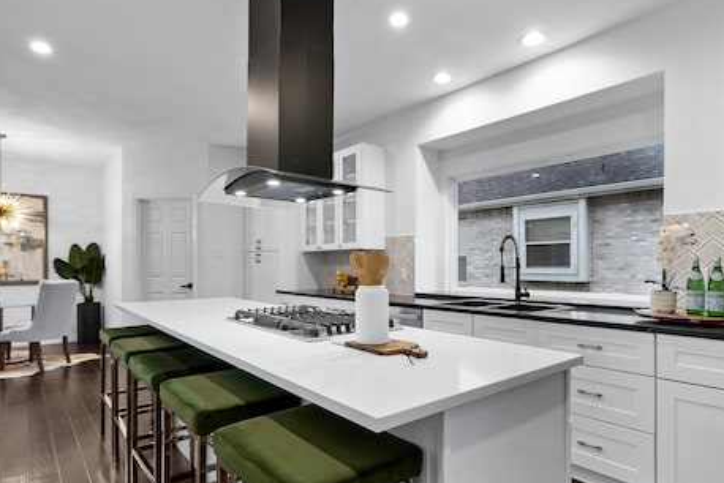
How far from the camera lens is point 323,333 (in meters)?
1.75

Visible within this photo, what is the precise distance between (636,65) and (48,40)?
371cm

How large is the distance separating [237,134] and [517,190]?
10.5ft

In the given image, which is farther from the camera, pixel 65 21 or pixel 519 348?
pixel 65 21

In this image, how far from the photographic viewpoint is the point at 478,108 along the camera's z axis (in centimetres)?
355

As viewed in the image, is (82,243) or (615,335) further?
(82,243)

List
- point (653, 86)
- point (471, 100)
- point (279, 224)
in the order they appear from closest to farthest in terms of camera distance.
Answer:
1. point (653, 86)
2. point (471, 100)
3. point (279, 224)

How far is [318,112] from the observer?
7.16 feet

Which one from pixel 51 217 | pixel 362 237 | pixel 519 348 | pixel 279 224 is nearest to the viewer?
pixel 519 348

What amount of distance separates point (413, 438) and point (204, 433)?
28.3 inches

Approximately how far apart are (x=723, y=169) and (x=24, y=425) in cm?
469

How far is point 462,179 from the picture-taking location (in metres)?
4.12

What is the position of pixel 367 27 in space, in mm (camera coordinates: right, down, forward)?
(38, -1322, 2847)

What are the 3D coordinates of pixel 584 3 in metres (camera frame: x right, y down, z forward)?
(1.24, -1.32, 2.52)

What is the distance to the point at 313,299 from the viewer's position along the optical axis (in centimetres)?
429

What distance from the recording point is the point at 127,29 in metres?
2.93

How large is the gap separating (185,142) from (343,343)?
490 cm

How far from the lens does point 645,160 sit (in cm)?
306

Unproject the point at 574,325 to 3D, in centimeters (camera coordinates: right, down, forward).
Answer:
(110, 44, 227)

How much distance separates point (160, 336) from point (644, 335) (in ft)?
8.43

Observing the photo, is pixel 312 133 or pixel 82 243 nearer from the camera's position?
pixel 312 133

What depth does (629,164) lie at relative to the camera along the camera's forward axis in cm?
315

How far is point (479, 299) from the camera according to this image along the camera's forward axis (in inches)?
141
